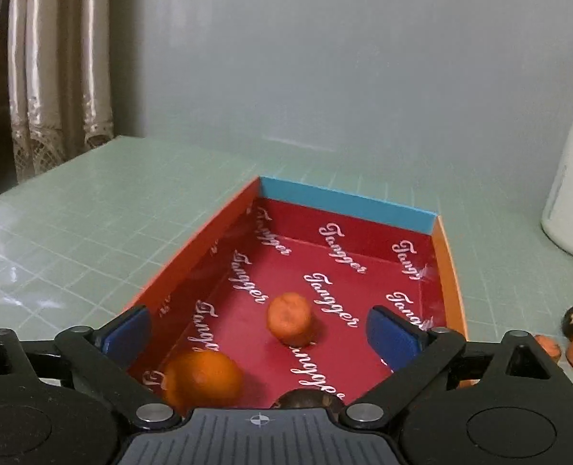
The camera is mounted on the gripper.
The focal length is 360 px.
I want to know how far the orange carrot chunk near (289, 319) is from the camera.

218 millimeters

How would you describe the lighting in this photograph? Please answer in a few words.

Soft and fairly even.

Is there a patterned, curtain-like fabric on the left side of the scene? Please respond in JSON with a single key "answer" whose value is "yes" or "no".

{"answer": "yes"}

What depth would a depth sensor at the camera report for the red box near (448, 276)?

220 millimeters

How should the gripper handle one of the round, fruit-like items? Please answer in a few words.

Grasp gently around its sides.

